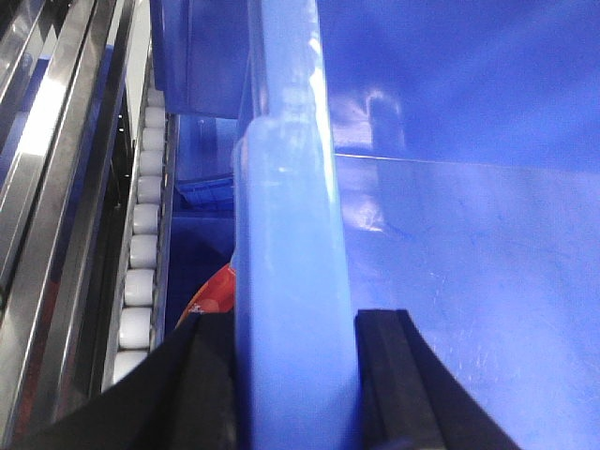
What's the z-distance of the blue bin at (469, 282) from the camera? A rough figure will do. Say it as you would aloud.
Three hundred eight millimetres.

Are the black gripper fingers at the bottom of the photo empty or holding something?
holding something

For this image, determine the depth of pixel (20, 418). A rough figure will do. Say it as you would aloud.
Two hundred ninety-two millimetres.

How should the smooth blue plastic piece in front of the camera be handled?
Grip it firmly from both sides and move it slowly so it doesn't slip or knock the metal rails.

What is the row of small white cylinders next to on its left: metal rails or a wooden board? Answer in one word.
rails

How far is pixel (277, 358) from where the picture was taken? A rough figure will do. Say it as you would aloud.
Eighty millimetres.

